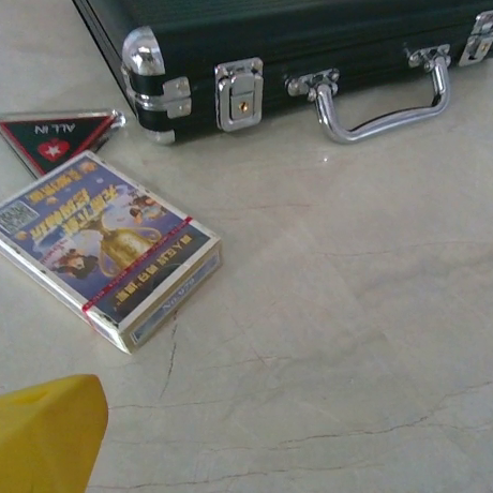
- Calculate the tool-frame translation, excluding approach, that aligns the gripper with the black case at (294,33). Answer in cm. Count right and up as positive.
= [-1.0, 7.1]
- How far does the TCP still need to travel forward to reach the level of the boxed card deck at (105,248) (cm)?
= 9.0
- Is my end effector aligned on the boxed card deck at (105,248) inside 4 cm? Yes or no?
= no
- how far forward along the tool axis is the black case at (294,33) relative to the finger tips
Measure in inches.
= 7.2
